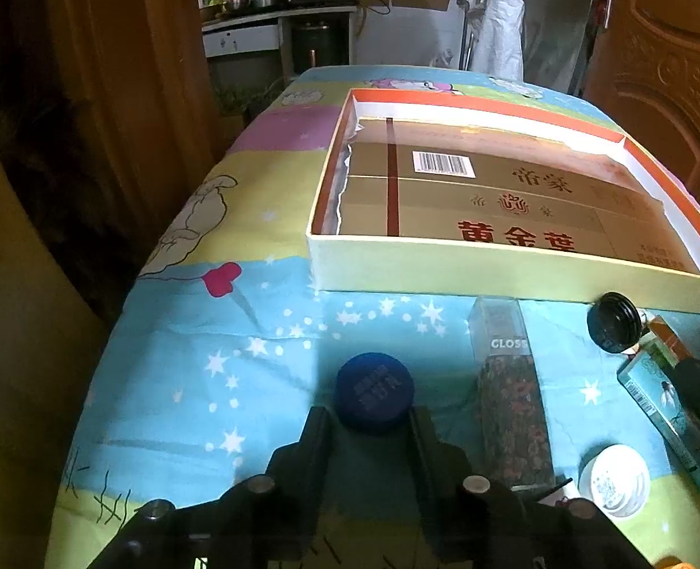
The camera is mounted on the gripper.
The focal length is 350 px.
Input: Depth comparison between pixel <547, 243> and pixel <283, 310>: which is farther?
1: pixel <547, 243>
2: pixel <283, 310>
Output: 1
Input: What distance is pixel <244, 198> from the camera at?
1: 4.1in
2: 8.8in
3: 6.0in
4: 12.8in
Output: 2
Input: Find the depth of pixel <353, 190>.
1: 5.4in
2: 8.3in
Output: 2
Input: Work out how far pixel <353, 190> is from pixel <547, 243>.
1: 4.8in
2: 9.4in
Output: 1
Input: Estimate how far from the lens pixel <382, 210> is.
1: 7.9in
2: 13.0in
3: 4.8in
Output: 1
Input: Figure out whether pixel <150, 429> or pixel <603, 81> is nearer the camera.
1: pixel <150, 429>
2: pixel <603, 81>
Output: 1
